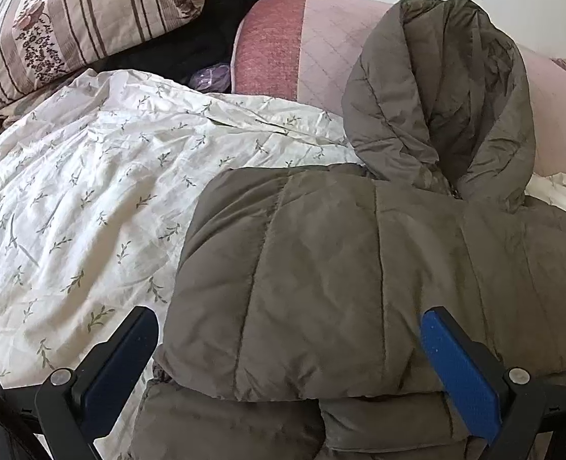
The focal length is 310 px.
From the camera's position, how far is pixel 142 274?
0.237 metres

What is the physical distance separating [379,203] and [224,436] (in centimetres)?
18.1

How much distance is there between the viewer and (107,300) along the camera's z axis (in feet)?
0.698

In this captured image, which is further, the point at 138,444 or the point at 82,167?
the point at 82,167

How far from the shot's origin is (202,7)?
426 mm

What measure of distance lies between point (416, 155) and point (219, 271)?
0.805 feet

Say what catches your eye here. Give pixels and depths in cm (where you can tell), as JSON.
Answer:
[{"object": "olive-grey hooded puffer jacket", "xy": [343, 275], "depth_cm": 17.0}, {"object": "black garment", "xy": [191, 32], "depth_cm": 43.3}, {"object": "striped floral pillow", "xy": [54, 17]}]

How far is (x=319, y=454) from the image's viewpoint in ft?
0.435

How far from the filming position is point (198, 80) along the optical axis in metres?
0.454

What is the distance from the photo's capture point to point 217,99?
39.5 centimetres

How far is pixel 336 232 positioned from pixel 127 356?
0.143 metres

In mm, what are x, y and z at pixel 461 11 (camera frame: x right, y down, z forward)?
(225, -275, 273)

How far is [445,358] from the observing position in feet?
0.276

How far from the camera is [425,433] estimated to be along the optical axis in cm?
12.7

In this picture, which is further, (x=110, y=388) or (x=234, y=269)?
(x=234, y=269)

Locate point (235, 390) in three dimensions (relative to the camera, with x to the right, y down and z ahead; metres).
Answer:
(-0.024, 0.081, 0.142)

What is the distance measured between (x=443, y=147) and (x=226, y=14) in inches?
16.11

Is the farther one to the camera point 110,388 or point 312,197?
point 312,197
